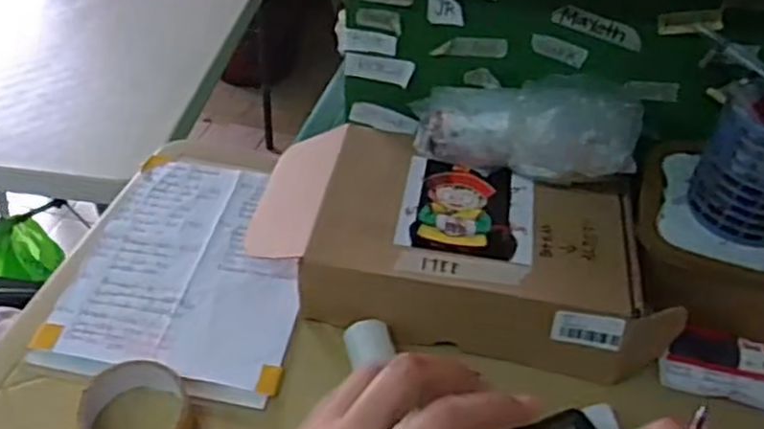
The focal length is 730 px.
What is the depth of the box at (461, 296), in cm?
64.9
